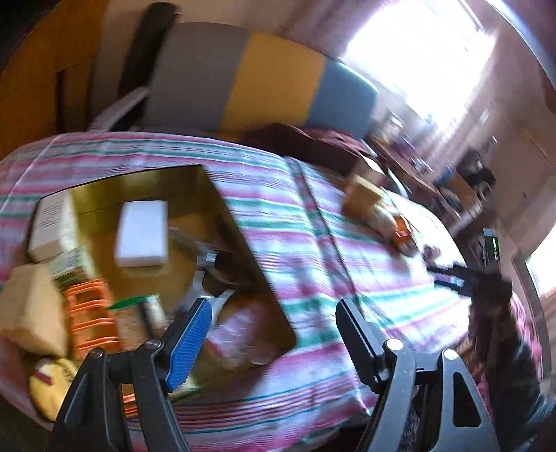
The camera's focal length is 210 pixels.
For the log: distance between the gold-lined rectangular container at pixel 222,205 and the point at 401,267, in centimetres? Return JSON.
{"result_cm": 38.7}
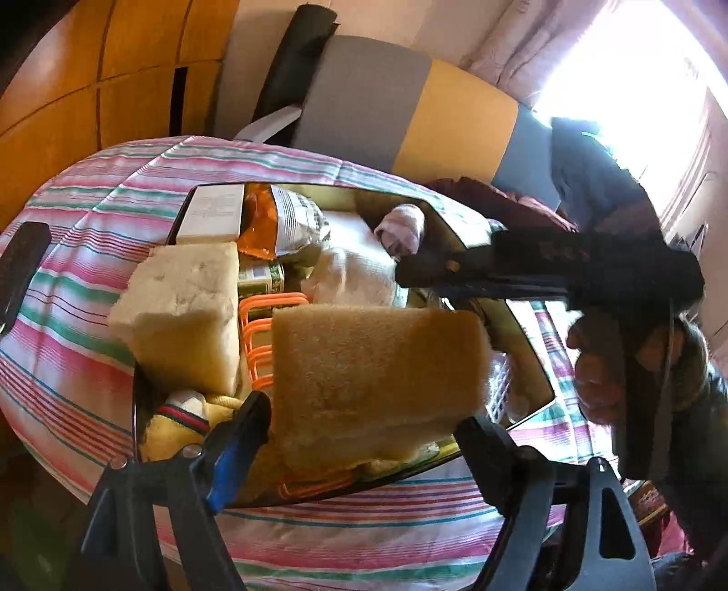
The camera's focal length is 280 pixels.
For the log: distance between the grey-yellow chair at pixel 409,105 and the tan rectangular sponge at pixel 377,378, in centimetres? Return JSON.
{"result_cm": 101.9}
